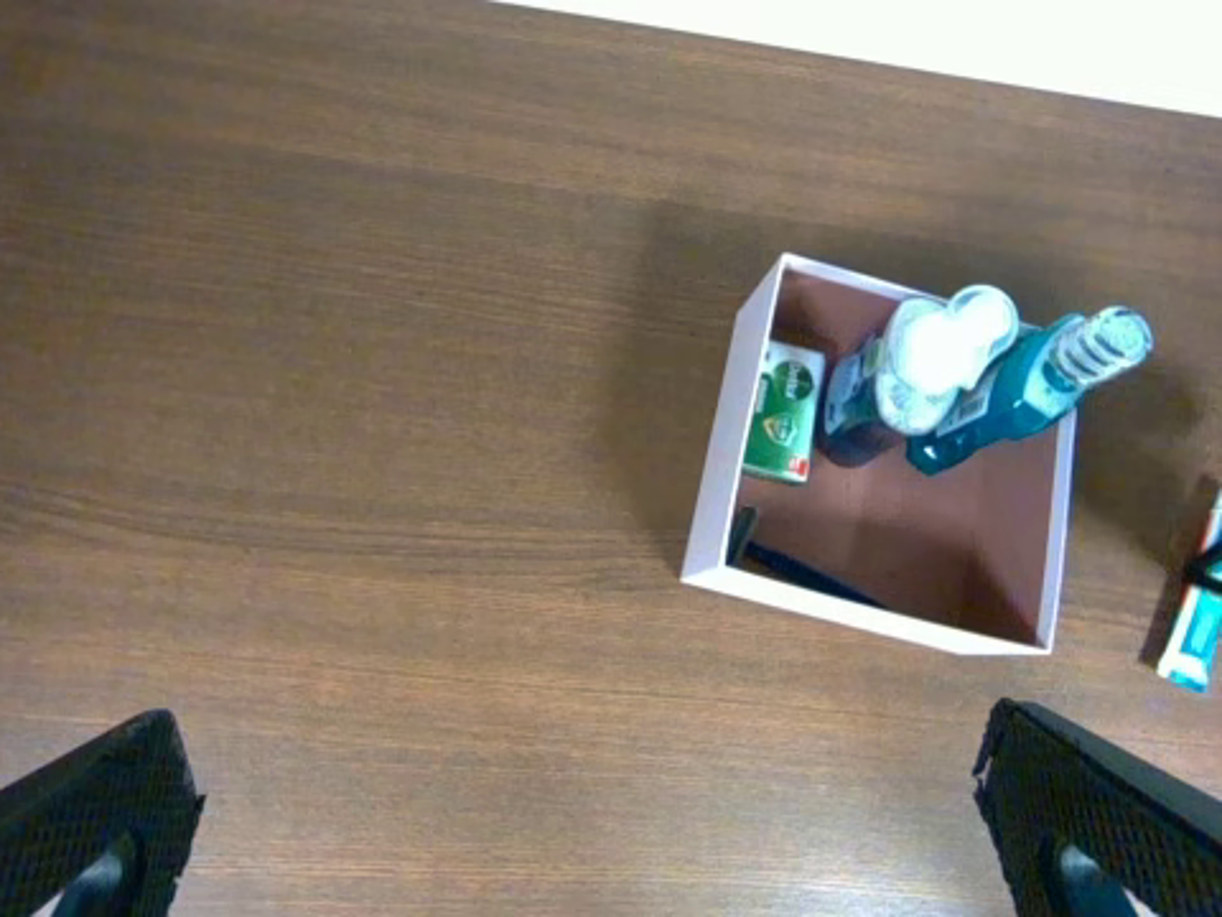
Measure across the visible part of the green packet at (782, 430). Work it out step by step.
Real span ~ 8.9 cm
Endpoints: (774, 477), (799, 346)
Span in the image = sqrt((799 - 774)**2 + (477 - 346)**2) = 133 px
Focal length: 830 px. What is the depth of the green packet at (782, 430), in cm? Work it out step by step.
Depth = focal length * real span / span in the image = 830 * 8.9 / 133 = 55.5 cm
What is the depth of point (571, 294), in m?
0.56
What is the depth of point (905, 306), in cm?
45.3
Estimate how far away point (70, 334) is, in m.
0.51
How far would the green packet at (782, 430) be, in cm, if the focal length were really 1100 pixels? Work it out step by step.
Depth = focal length * real span / span in the image = 1100 * 8.9 / 133 = 73.6 cm
